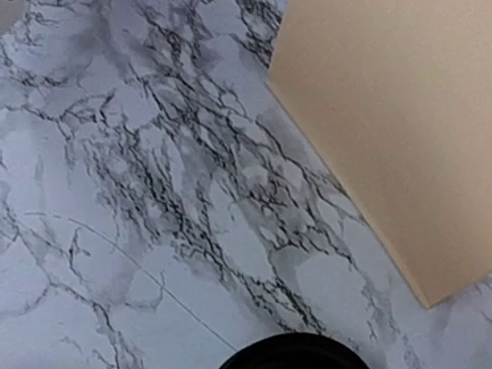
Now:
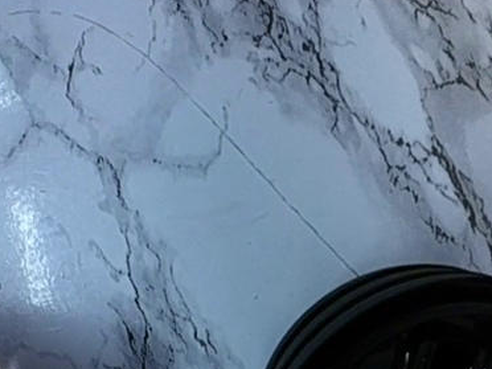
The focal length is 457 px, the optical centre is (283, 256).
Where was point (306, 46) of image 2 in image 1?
[202, 236]
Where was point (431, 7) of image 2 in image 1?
[271, 202]
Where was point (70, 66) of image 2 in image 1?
[70, 250]
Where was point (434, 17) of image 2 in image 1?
[273, 208]
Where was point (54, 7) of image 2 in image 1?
[55, 212]
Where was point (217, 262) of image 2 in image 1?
[166, 356]
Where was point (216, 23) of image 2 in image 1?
[152, 225]
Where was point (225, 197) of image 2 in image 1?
[167, 321]
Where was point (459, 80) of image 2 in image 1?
[289, 243]
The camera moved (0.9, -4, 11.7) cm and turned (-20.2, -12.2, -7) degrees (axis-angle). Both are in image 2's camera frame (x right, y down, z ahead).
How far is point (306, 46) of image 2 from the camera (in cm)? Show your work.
Match in image 1: (202, 236)
Lens distortion: too large to triangulate
Depth ≈ 14.2 cm
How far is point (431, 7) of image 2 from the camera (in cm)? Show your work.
Match in image 1: (271, 202)
Lens distortion: too large to triangulate
Depth ≈ 14.6 cm
